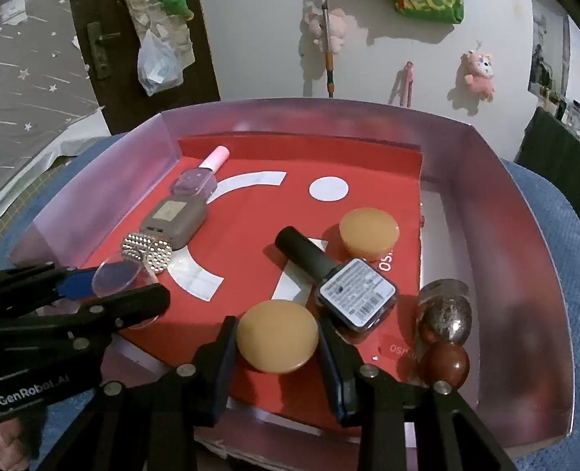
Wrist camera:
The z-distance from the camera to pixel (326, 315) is 0.119 m.
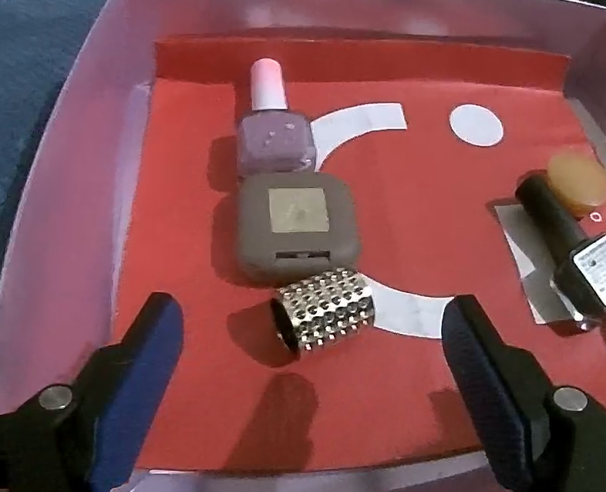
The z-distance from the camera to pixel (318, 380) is 0.166 m.
